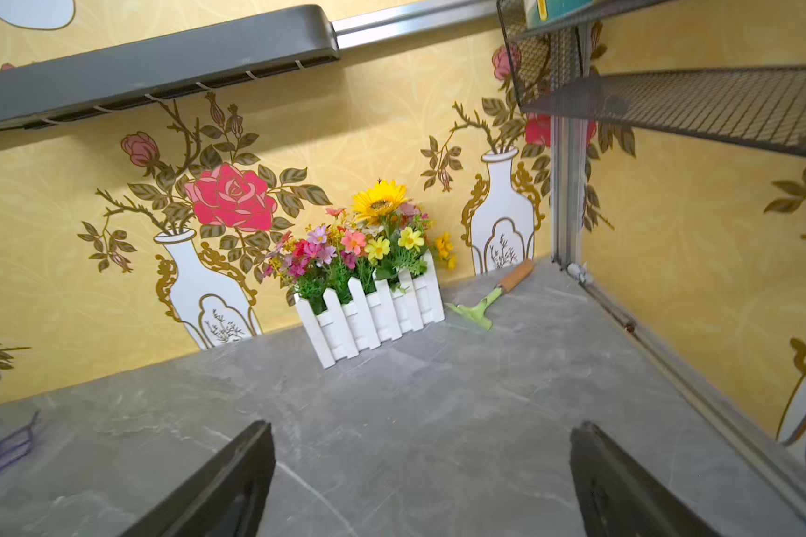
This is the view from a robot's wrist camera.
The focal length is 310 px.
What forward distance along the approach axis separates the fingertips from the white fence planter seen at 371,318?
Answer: 32.3 cm
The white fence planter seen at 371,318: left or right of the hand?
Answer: left
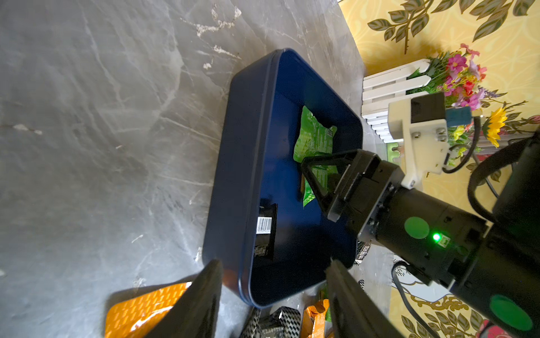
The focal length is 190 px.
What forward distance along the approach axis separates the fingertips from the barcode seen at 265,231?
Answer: 7.9 cm
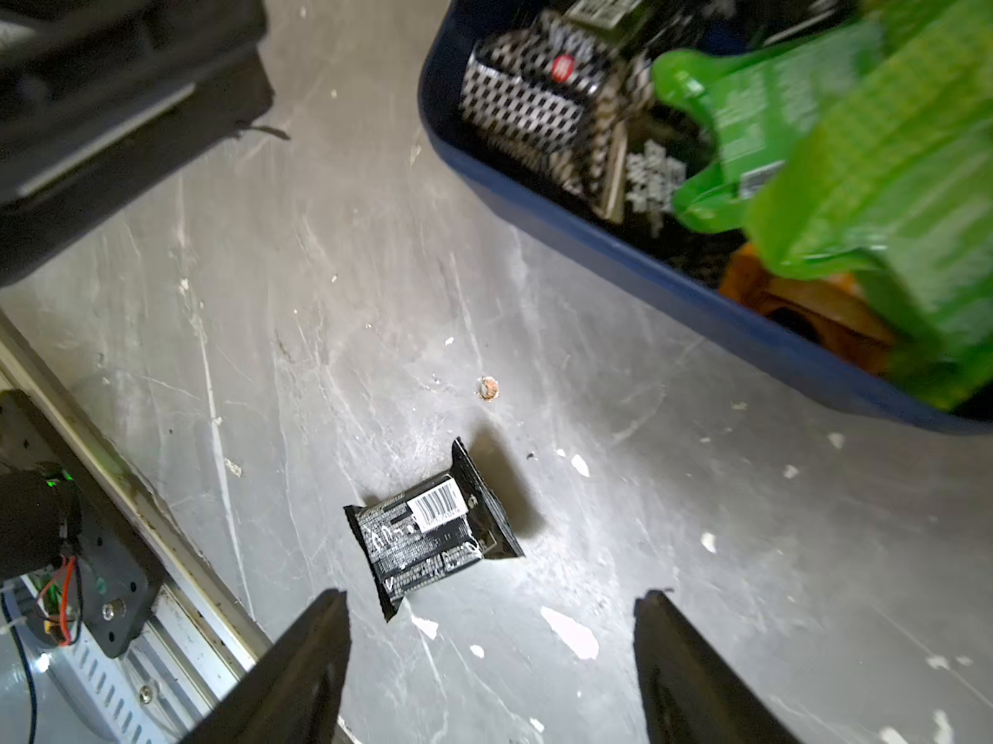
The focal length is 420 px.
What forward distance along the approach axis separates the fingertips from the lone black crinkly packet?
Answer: 6.9 cm
